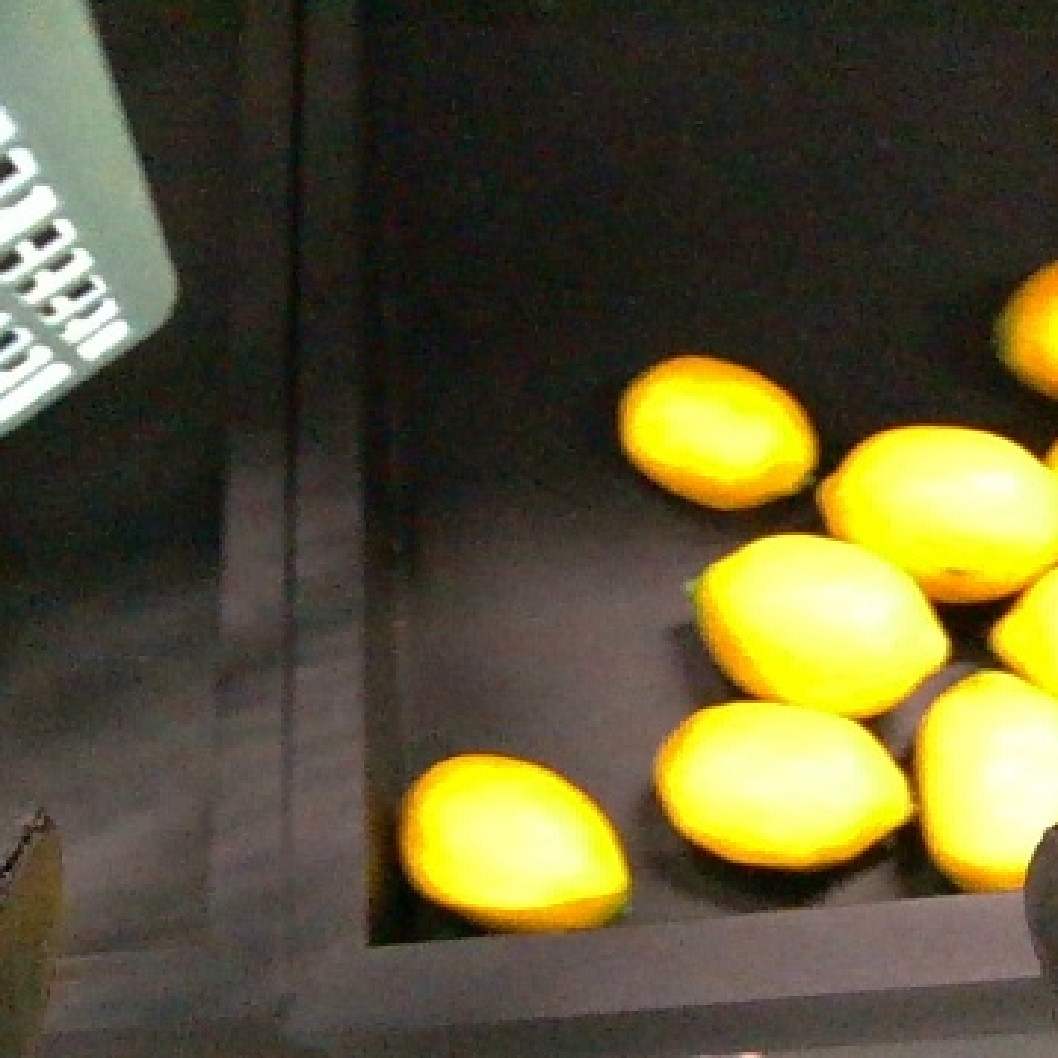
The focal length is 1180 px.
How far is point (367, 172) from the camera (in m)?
0.57
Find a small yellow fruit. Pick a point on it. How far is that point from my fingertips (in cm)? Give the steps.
Where the fingertips would meet: at (540, 857), depth ≈ 10.0 cm
Small yellow fruit: at (763, 784), depth ≈ 38.6 cm
Forward = object depth - fingertip depth = 38.6 - 10.0 = 28.6 cm
Right of the fingertips ≈ 9.6 cm
Down from the fingertips ≈ 4.0 cm
Distance = √(forward² + right² + down²) = √(28.6² + 9.6² + 4.0²) = 30.4 cm
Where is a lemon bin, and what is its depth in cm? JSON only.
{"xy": [817, 447], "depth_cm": 48.6}
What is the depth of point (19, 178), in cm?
24.8
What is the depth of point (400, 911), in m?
0.40
